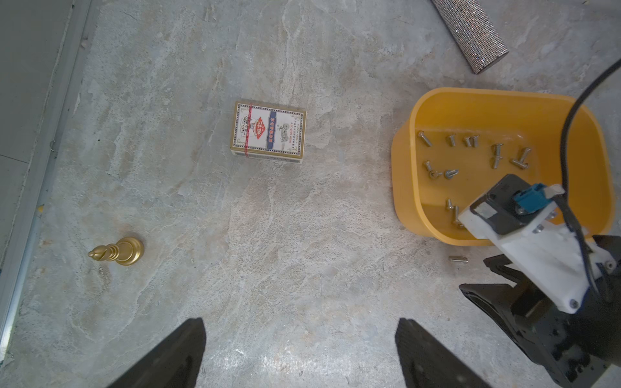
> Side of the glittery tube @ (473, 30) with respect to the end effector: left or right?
right
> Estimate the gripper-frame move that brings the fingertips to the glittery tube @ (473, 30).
right: 23.2cm, then up: 15.1cm, then forward: 30.0cm
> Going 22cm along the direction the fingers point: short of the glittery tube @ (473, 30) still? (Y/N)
Y
